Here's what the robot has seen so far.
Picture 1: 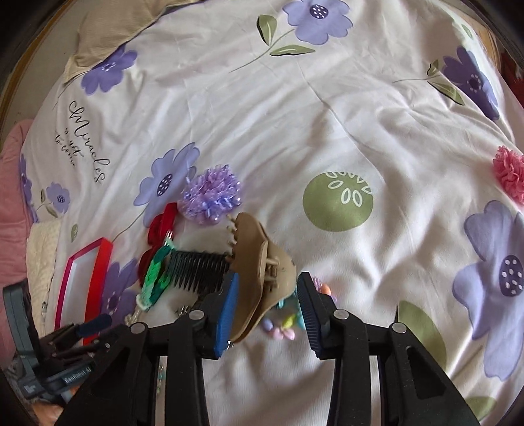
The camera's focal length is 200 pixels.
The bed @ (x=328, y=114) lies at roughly 25.7 centimeters from the camera.
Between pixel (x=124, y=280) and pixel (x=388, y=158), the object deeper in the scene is pixel (x=124, y=280).
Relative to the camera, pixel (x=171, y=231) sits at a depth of 25.7 centimeters.
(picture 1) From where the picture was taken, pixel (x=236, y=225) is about 18.3 centimeters away.
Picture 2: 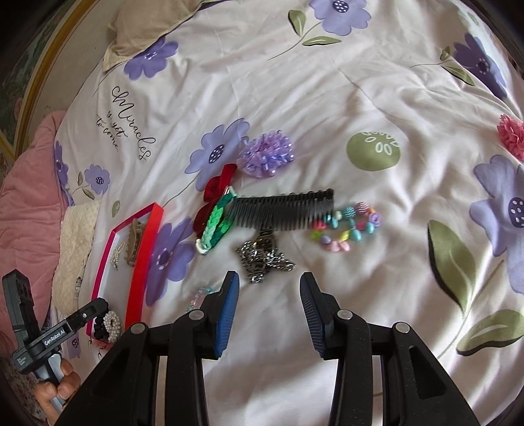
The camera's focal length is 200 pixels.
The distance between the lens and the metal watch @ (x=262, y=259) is 21.1 centimeters.
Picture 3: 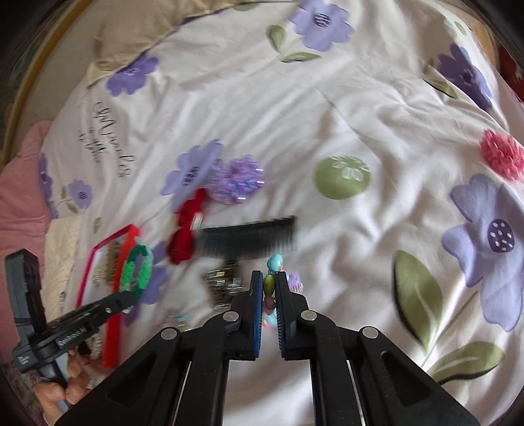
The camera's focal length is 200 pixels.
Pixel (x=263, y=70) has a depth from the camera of 37.1 centimeters.
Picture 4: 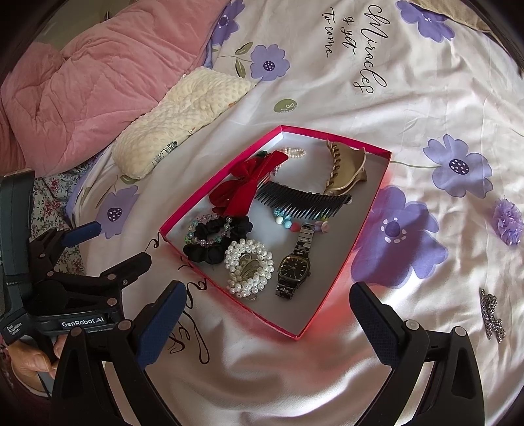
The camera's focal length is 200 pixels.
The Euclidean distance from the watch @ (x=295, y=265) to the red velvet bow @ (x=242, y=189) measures 11.0 centimeters.
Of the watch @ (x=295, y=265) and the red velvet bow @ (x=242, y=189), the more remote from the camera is the red velvet bow.
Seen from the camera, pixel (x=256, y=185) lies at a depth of 25.2 centimeters.
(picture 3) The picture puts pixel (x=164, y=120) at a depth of 41.0 centimeters.
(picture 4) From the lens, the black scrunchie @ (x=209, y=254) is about 21.7 centimeters away.
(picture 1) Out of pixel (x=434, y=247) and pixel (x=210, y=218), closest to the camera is pixel (x=434, y=247).
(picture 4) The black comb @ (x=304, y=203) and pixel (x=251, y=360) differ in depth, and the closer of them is pixel (x=251, y=360).
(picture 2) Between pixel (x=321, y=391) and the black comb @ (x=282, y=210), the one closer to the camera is pixel (x=321, y=391).
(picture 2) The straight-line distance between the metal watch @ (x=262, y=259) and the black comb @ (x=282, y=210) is 6.3 centimeters.
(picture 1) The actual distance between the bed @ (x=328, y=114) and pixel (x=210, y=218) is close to 22.1 centimeters.
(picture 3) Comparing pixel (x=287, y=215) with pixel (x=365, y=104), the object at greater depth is pixel (x=365, y=104).
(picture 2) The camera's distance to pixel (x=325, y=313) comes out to 7.8 centimeters.
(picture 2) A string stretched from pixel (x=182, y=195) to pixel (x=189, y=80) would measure 29.3 centimeters.
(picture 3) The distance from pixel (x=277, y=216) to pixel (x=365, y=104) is 26.7 centimeters.
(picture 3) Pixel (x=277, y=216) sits 23.8 centimeters from the camera.
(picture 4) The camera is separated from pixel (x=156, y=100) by 49.3 centimeters.
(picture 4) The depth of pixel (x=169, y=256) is 22.5 centimeters.
